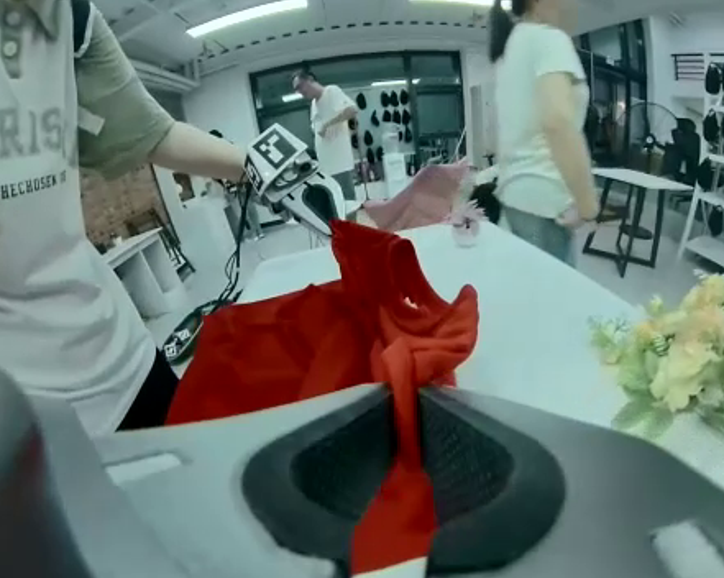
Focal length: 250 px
Need depth of point (x=265, y=286) from the camera. No need to be exact.
20 inches
Work out how far point (x=222, y=196) is from the camera's viewpoint. No need to be exact.
138 inches
What's the z-distance of point (x=488, y=64) from the camera? No need to be exact.
112 inches
For this image, determine the depth of point (x=442, y=289). No need to be exact.
15 inches
Please report the distance between the lens and point (x=278, y=345). No need to be exact.
13 inches
Who is nearer to the camera, point (x=243, y=345) or point (x=293, y=66)?
Point (x=243, y=345)
